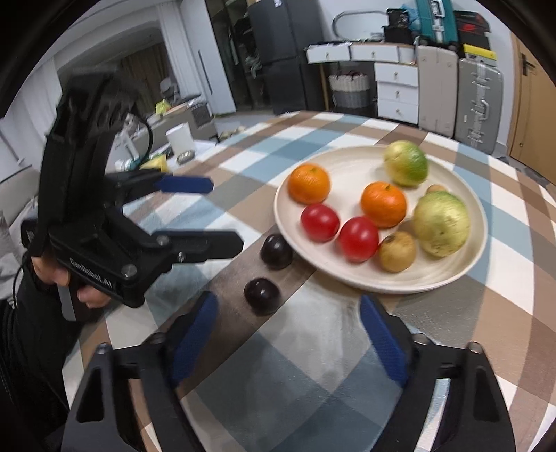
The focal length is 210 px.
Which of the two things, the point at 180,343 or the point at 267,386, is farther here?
the point at 267,386

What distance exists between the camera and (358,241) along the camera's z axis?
14.5 centimetres

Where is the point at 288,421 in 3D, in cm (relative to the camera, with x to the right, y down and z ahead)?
(0.0, 11.0, 9.6)

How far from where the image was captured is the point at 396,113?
1405mm

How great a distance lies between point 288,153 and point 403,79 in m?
1.649

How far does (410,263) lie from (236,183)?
0.247m

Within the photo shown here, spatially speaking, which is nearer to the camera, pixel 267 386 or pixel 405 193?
pixel 267 386

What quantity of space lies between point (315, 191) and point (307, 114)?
40.3 cm

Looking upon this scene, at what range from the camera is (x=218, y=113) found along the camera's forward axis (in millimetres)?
2999

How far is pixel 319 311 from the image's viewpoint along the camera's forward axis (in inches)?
5.74

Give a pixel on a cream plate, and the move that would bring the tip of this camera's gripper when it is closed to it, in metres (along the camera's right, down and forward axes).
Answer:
(348, 163), offset (0.074, -0.134, 0.120)

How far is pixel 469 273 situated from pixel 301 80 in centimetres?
220.3

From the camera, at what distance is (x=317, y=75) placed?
5.489 ft

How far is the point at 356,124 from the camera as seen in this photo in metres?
0.384

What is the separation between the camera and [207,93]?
279.2cm

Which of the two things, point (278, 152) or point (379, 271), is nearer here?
point (379, 271)

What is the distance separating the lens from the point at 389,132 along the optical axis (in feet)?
1.112

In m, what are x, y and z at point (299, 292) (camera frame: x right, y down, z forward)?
(0.008, 0.040, 0.160)
